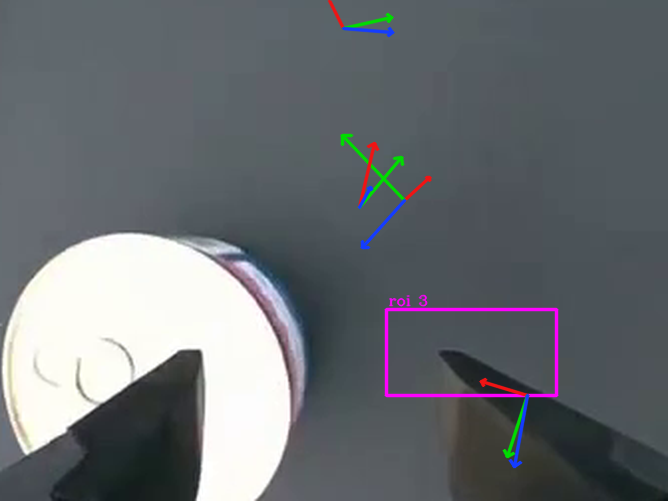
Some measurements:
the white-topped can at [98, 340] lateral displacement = 0.052 meters to the left
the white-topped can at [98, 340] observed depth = 0.167 meters
